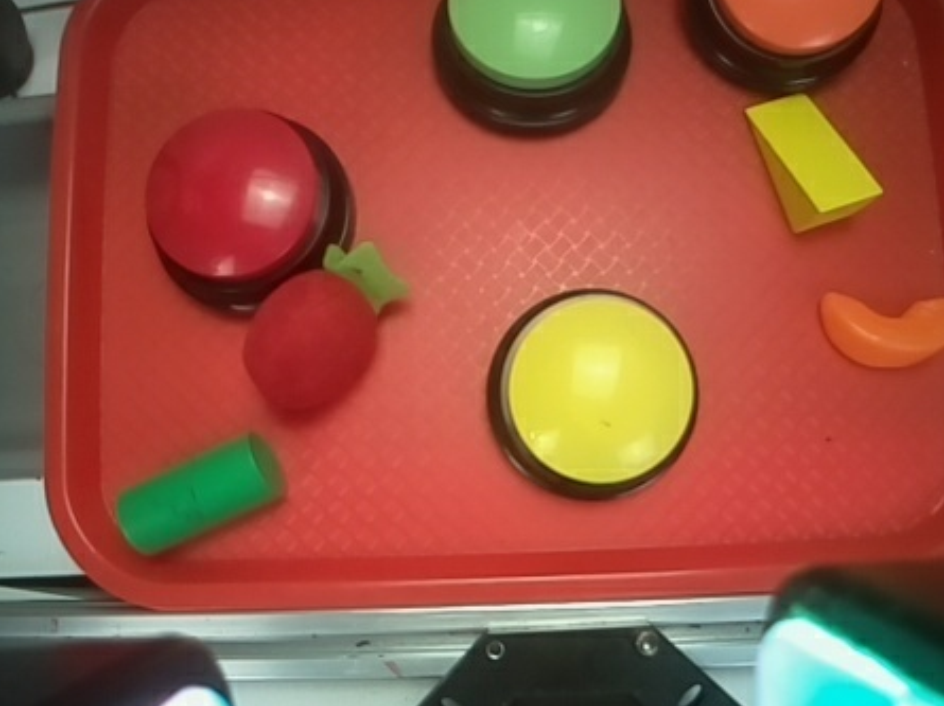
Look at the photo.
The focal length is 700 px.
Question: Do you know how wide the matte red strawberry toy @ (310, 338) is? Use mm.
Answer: 45 mm or so.

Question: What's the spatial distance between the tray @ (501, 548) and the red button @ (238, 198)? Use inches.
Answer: About 6.8 in apart.

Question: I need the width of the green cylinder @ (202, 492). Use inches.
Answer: I'd put it at 1.1 in.

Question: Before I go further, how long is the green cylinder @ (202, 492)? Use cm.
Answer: 6.4 cm.

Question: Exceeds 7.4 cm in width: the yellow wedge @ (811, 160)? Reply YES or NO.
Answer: NO

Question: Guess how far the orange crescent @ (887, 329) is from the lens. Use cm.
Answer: It's about 28.6 cm away.

